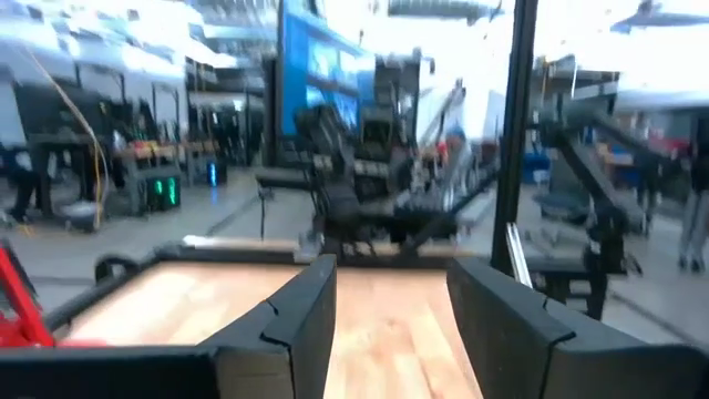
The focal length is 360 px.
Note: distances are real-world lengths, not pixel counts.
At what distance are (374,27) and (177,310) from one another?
193.51 inches

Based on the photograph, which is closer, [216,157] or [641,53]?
[641,53]

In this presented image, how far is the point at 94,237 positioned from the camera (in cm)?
352.7

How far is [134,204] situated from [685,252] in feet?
19.536

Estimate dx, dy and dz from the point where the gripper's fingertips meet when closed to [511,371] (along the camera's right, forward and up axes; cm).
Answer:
(2.0, -3.9, -1.4)

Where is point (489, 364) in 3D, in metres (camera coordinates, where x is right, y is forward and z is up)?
(0.030, 0.080, -0.036)

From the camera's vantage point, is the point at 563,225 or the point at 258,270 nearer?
the point at 258,270

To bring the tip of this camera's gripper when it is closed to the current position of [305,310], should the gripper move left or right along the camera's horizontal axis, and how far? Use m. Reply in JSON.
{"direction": "left", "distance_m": 0.020}

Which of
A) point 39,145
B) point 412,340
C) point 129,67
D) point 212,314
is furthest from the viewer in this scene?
point 129,67

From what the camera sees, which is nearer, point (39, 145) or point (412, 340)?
point (412, 340)

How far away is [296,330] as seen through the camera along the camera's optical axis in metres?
0.063

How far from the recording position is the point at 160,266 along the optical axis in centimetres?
71.5

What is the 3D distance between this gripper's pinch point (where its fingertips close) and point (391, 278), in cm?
62.0

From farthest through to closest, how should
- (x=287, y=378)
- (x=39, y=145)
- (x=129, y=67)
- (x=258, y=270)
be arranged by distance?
(x=129, y=67) > (x=39, y=145) > (x=258, y=270) > (x=287, y=378)

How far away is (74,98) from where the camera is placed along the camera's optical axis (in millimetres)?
3914

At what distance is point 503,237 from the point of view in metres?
0.747

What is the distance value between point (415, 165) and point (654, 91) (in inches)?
202.75

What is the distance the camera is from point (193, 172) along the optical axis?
5636 mm

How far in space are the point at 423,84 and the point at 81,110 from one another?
4.106 metres

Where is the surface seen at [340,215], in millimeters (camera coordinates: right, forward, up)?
(-35, 743, -26)

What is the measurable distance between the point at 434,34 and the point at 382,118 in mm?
4846

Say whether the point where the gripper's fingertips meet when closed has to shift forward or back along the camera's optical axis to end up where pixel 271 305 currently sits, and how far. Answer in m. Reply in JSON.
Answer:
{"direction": "back", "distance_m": 0.037}

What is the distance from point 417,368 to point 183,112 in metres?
5.895

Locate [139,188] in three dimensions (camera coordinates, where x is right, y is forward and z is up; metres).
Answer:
(-2.749, 4.482, 0.179)

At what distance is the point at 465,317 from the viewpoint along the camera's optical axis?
91 mm

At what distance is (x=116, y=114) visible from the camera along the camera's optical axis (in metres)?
4.584

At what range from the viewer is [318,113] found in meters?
0.813
